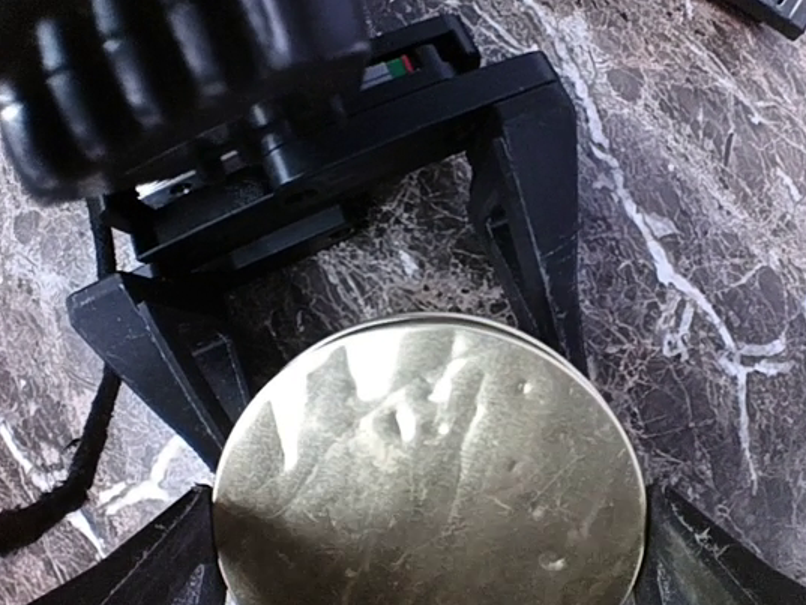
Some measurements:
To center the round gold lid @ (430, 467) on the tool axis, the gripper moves 0.0 cm to the right and 1.8 cm up.
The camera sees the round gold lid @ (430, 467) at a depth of 8.5 cm.
